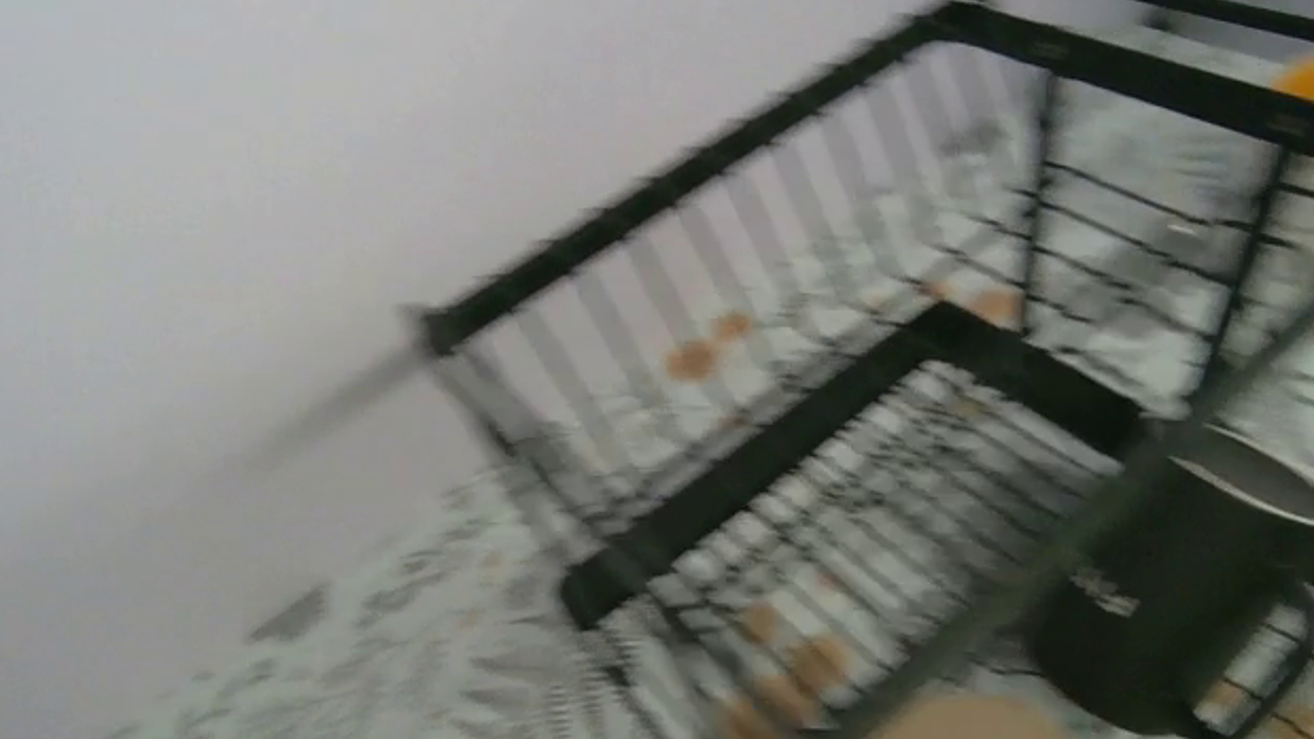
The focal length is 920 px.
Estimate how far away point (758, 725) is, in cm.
46.2
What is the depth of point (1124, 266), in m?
0.60
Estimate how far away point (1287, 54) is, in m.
0.72
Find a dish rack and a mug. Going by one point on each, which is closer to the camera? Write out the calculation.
Dish rack: at (875, 449), depth ≈ 55.7 cm
Mug: at (1164, 604), depth ≈ 35.5 cm
Depths: 35.5 < 55.7
Closer to the camera: mug
